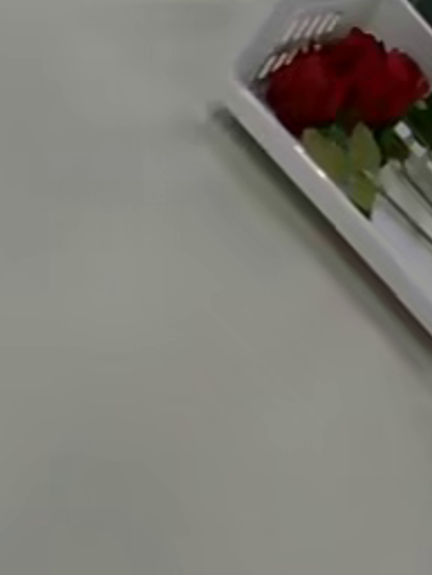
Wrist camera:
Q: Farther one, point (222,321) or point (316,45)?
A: point (316,45)
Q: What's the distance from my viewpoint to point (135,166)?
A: 67.1 centimeters
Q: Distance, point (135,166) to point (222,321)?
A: 13.8 centimeters
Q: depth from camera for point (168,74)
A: 78.7 centimeters
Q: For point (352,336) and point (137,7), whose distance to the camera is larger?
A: point (137,7)
